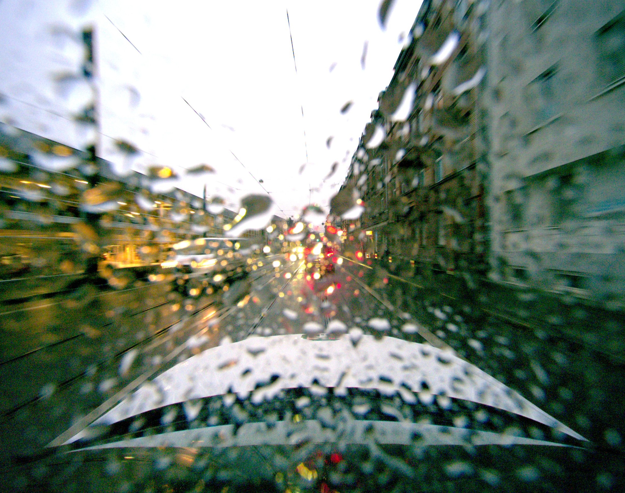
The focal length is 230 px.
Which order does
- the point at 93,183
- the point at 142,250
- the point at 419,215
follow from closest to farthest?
the point at 93,183 < the point at 419,215 < the point at 142,250

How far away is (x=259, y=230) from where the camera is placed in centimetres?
5431

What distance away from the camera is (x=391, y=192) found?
69.4ft

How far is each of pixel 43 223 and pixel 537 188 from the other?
2179 centimetres

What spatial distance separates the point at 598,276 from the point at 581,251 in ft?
2.27

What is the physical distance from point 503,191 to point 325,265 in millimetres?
8474

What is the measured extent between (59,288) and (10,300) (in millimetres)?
1888

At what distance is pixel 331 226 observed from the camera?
35.5 meters

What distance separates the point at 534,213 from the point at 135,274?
55.1 feet

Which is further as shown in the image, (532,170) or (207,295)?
(207,295)

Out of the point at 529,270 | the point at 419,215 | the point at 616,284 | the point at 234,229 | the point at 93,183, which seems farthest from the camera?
the point at 234,229

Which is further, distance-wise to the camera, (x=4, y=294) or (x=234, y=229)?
(x=234, y=229)

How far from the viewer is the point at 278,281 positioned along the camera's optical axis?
1033 cm

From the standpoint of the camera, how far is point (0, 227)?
11009 mm

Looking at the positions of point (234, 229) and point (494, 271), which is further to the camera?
point (234, 229)

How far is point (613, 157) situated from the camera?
5.41 m

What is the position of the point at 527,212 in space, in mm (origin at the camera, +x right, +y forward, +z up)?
(6876, 7617, 1042)

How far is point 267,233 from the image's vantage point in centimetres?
6315

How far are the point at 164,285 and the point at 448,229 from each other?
13224 mm

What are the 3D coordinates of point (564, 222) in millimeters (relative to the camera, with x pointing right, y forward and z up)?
(7035, 6647, 626)

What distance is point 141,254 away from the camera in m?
17.5

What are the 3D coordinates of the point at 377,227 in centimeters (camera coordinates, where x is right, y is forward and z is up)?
(675, 2599, 191)

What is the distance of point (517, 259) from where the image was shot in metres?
8.07
